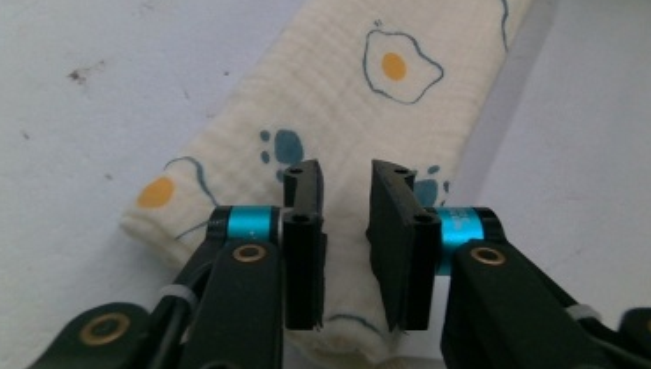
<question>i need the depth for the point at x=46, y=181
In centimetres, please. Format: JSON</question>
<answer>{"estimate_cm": 11.4}</answer>
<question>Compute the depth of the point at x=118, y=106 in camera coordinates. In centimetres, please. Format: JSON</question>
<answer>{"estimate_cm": 12.9}</answer>
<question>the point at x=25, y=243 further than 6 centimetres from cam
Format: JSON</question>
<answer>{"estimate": true}</answer>
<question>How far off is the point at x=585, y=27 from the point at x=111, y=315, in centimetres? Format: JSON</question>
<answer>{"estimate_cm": 22.3}</answer>
